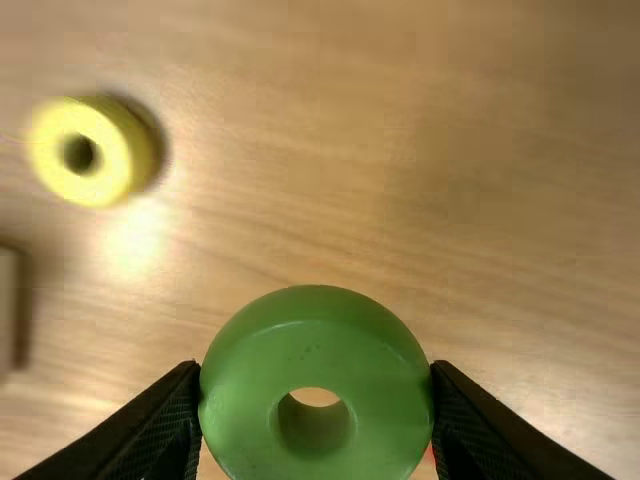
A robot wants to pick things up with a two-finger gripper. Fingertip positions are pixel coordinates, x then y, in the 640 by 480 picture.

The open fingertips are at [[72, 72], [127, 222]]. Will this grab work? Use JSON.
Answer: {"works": true}

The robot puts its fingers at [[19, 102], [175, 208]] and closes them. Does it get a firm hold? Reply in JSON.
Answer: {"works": true}

